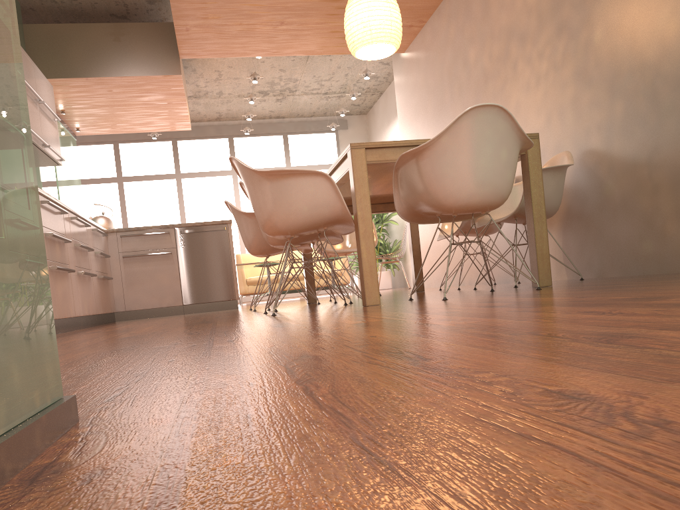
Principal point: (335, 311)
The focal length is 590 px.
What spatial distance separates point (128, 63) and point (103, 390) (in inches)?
257

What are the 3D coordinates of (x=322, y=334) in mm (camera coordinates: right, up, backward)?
(-32, -53, -1395)

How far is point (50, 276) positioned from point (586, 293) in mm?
3084

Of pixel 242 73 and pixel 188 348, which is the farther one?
pixel 242 73

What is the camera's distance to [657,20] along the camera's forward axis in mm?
3123

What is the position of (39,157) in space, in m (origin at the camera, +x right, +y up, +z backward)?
(-2.62, 1.37, -5.19)

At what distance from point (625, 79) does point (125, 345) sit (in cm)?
319

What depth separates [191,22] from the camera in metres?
5.65

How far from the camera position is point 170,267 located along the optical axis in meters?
5.79

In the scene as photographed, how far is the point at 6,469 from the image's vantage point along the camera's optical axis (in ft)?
1.27

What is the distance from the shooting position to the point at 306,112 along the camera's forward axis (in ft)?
35.6

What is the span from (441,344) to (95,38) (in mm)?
6706

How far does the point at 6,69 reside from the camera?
51cm

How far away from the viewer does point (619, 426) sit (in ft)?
1.22

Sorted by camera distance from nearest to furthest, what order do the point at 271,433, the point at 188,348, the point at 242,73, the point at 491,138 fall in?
the point at 271,433 < the point at 188,348 < the point at 491,138 < the point at 242,73

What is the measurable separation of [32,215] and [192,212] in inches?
420

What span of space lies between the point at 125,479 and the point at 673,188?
347cm

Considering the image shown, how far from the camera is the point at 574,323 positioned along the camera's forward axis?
1041mm

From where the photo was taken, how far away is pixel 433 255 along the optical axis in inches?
264

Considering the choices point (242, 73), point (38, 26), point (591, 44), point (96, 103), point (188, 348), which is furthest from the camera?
point (242, 73)

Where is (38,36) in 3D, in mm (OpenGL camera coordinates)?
(-3125, 2904, -6173)

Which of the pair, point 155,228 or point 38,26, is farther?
point 38,26

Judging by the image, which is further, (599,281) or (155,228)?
(155,228)
